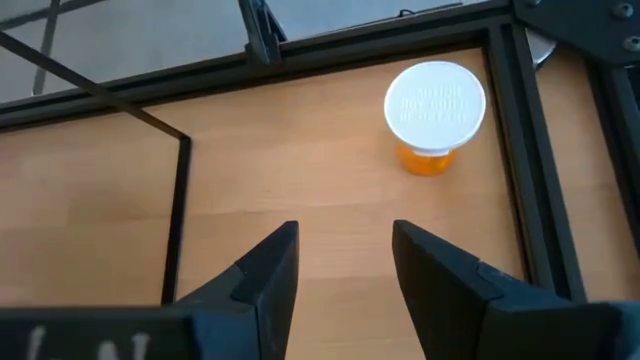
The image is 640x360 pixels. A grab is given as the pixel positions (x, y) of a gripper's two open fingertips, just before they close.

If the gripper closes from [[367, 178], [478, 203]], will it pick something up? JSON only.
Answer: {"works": false, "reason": "slips"}

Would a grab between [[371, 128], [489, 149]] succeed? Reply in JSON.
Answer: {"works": true}

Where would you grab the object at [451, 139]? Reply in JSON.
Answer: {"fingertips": [[370, 122], [496, 136]]}

